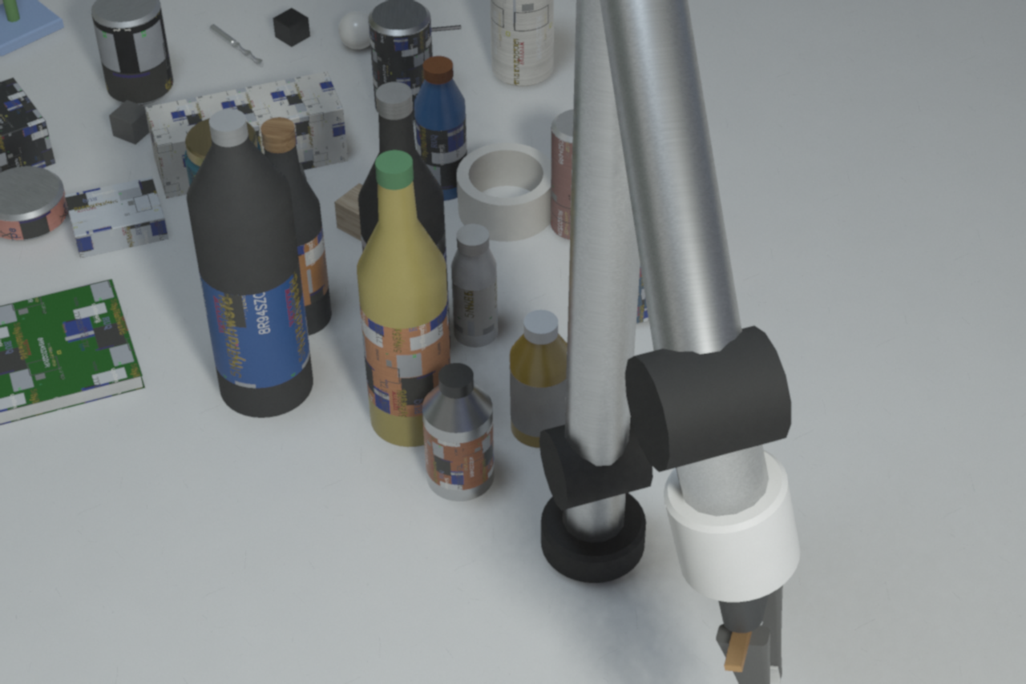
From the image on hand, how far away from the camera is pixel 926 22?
7.034 ft

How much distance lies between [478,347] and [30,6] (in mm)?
764

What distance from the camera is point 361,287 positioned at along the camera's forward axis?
157.0 centimetres

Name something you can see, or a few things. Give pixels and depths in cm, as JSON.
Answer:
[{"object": "bottle", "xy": [250, 274], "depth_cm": 158.4}]

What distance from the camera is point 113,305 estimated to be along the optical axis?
1.793 meters

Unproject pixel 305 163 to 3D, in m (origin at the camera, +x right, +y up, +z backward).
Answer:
(-0.218, 0.188, -1.957)

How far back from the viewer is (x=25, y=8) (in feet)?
7.067

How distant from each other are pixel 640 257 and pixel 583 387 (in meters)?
0.365

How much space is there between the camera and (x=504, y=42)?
2022 mm

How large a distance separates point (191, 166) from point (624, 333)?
567 mm

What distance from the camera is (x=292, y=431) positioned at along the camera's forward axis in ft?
5.567

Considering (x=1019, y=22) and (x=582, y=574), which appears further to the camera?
(x=1019, y=22)

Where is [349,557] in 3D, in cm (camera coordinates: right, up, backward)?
(-14.0, -18.5, -159.2)

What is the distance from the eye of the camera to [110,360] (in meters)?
1.740

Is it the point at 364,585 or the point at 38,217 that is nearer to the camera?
the point at 364,585

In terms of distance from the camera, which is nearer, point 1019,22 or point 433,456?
point 433,456

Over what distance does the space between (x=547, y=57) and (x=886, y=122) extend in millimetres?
377

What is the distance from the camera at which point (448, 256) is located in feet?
6.116
